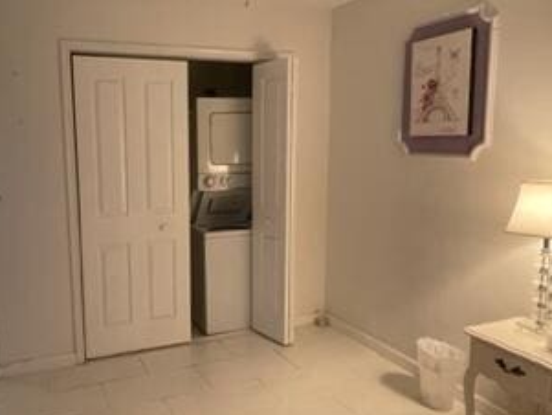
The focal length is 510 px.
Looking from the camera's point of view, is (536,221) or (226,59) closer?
(536,221)

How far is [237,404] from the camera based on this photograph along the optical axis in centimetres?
277

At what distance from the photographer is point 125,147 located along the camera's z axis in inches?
125

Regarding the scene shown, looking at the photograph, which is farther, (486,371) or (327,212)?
(327,212)

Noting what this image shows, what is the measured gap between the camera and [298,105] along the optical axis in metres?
3.65

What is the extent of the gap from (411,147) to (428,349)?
1117mm

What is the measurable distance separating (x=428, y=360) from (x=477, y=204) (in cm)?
84

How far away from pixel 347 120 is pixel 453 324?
1466 millimetres

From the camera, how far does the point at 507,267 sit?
105 inches

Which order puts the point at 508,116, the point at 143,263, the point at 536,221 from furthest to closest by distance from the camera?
the point at 143,263, the point at 508,116, the point at 536,221

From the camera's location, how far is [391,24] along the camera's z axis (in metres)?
3.20

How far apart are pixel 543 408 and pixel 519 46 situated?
1.64m

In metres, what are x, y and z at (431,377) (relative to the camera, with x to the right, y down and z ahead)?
(0.77, 0.87, 2.80)

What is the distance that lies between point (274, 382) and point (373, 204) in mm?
1286

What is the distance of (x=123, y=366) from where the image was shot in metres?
3.15

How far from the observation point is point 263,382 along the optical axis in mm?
3033

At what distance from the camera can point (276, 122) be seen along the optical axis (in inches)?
133

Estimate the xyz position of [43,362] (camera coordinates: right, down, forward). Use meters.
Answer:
(-1.45, 0.96, 2.99)

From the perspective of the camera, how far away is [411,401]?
2.92 meters

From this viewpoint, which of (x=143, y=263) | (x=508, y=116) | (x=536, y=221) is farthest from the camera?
(x=143, y=263)

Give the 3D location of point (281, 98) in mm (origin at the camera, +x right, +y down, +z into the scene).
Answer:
(7, -699, 3311)

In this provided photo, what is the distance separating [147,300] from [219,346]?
60cm

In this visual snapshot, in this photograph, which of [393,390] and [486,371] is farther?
[393,390]
